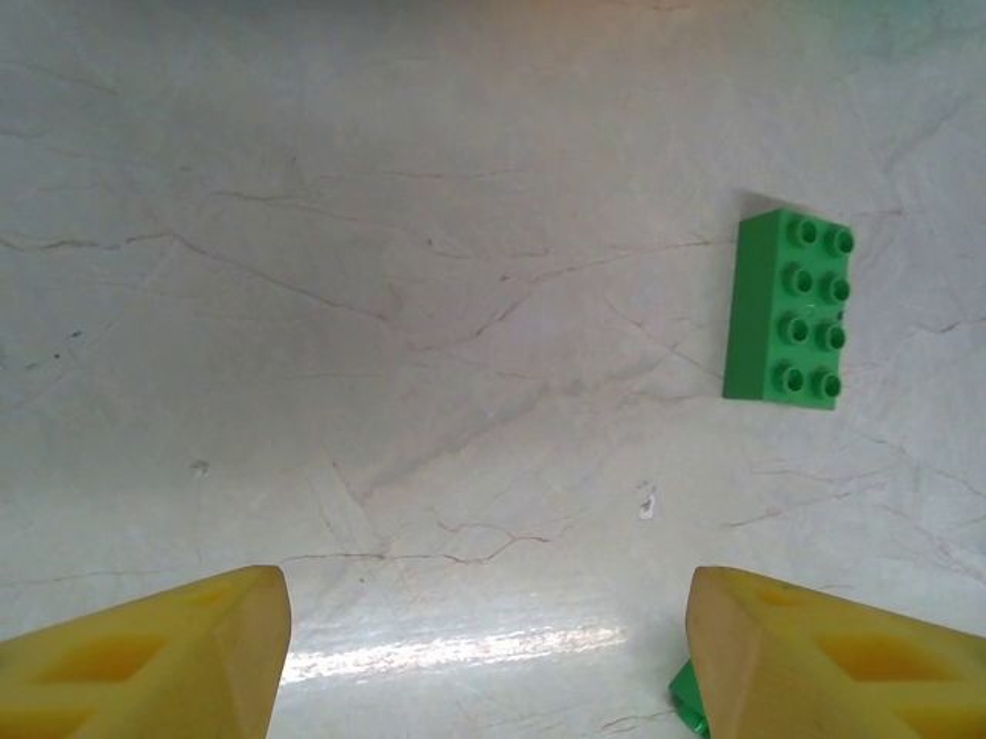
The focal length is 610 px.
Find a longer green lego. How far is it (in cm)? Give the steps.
Pixel: (792, 254)
Opposite edges: (781, 403), (800, 213)
Size in the image = √((800 - 781)² + (403 - 213)²) = 191 px
True size ≈ 6.2 cm
Distance from the camera = focal length · true size / size in the image = 610 · 6.2 / 191 = 19.8 cm
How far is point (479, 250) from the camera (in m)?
0.181
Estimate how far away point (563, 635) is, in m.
0.190
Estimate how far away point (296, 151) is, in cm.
16.4
